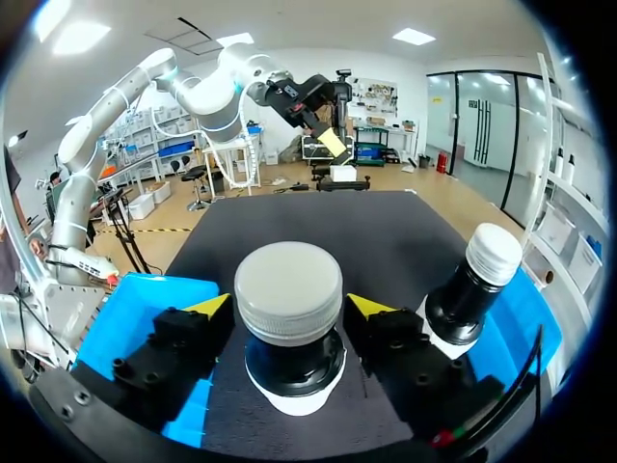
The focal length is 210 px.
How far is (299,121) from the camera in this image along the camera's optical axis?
299 mm

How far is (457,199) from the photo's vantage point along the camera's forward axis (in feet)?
7.821

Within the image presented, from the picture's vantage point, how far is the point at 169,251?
1612 millimetres

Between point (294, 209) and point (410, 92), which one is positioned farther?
point (410, 92)

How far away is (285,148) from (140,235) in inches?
123.80

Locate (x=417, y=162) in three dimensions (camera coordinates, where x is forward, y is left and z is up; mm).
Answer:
(3825, -2687, 1408)

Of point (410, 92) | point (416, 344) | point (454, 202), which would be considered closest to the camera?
point (416, 344)

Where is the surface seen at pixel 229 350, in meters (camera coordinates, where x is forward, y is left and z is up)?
(0.217, 0.087, -0.161)

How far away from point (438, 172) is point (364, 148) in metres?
1.710

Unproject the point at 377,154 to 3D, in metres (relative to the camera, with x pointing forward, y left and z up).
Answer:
(3.776, -1.637, 1.449)

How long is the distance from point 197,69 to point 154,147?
1953 millimetres

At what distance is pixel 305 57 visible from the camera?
3128 millimetres

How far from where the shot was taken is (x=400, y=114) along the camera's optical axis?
373.6cm

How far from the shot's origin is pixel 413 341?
66mm

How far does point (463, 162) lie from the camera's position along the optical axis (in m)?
2.996

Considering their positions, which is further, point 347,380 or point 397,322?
point 347,380

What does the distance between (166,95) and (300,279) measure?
4.911 m

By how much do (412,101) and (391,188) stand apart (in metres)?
2.816

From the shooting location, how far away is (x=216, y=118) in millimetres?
366

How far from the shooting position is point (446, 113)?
3057mm

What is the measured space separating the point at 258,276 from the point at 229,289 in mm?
260

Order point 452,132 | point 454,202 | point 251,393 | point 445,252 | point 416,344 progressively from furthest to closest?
point 452,132, point 454,202, point 445,252, point 251,393, point 416,344

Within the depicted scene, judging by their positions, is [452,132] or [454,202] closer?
[454,202]
